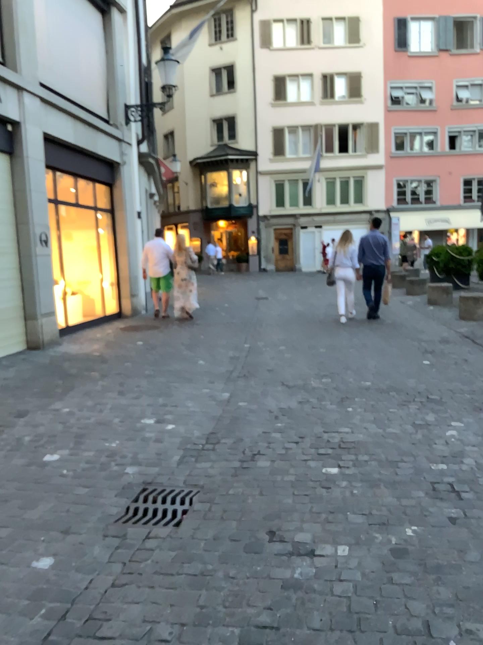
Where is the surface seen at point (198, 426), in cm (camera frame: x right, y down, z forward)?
(-33, 87, 428)

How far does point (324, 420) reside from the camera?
13.8 ft

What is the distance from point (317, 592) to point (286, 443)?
5.51ft

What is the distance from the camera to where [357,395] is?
4816mm

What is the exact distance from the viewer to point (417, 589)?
2.11m

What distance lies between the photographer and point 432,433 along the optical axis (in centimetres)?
379

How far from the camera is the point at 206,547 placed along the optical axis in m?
2.52

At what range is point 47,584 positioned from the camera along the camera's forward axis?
2275mm

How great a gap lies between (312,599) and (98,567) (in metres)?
0.96

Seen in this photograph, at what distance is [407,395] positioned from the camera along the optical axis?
473 cm

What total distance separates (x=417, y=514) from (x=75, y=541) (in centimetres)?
168

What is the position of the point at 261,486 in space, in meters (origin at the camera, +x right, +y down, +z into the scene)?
(0.12, 0.99, 3.14)

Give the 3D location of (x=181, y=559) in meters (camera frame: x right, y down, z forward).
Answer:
(-0.27, 1.09, 2.42)

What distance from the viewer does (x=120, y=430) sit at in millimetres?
4180

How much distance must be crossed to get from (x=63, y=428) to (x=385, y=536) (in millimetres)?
2679

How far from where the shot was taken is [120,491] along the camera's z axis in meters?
3.16
